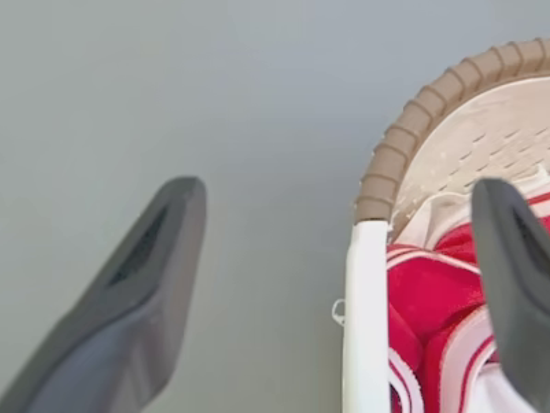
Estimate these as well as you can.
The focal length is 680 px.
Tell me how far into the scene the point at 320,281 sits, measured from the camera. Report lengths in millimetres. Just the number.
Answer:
280
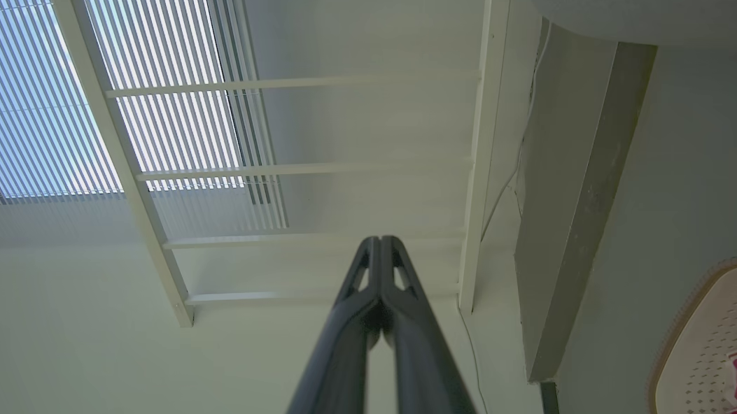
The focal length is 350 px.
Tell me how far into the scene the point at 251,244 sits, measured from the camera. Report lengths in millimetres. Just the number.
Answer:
911
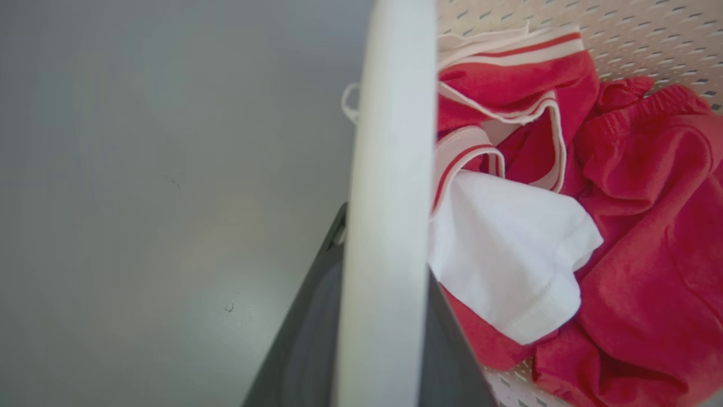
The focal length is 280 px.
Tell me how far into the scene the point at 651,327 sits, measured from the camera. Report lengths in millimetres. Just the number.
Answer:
119
